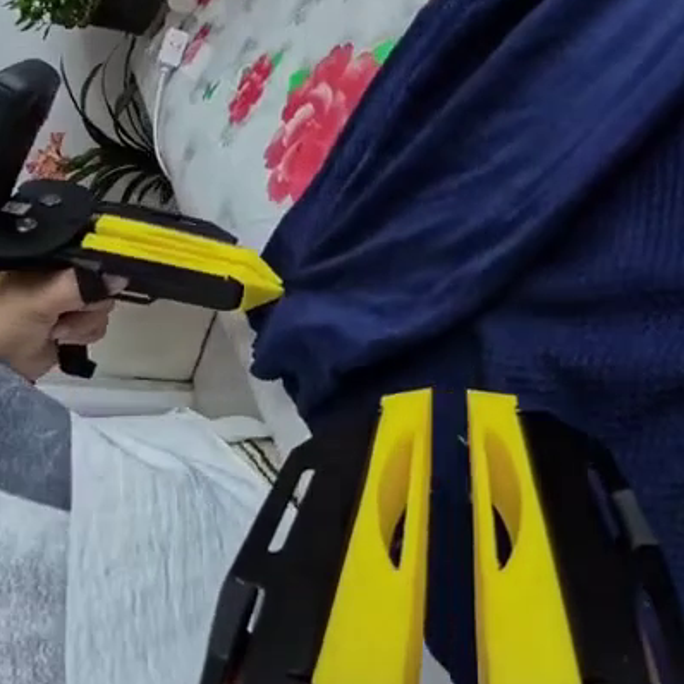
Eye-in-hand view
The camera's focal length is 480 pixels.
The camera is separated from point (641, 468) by 5.1 in.
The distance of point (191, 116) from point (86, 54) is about 37.6 in.
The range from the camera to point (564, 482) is 3.2 in.
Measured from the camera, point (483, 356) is 7.2 in away.
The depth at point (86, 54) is 45.1 in.
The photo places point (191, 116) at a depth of 22.0 in.
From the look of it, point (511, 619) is 2.3 in from the camera.
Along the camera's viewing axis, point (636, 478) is 5.1 in out.
